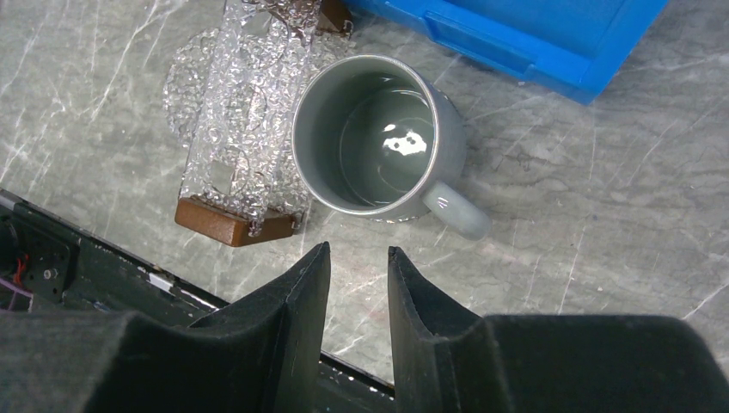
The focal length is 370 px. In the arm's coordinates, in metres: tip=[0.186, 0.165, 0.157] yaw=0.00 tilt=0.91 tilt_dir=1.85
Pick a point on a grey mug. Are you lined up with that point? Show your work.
Grey mug: pixel (378, 137)
Spot straight below the gripper: (429, 227)
Error right in the image ≈ -0.038 m
Error up in the image ≈ 0.070 m
Image right, in the arm's axes = (cos(yaw), sin(yaw)) = (cos(0.00), sin(0.00)) = (1.000, 0.000)
Image up, in the arm's axes = (-sin(yaw), cos(yaw)) = (0.000, 1.000)
Move = error right × image right + error up × image up = -0.038 × (1.000, 0.000) + 0.070 × (0.000, 1.000) = (-0.038, 0.070) m
Target = tip + move = (0.186, 0.165) + (-0.038, 0.070) = (0.148, 0.235) m
Distance to move = √((-0.038)² + 0.070²) = 0.080 m
Lined up (within 0.02 m)? 0.080 ≥ 0.02, so no
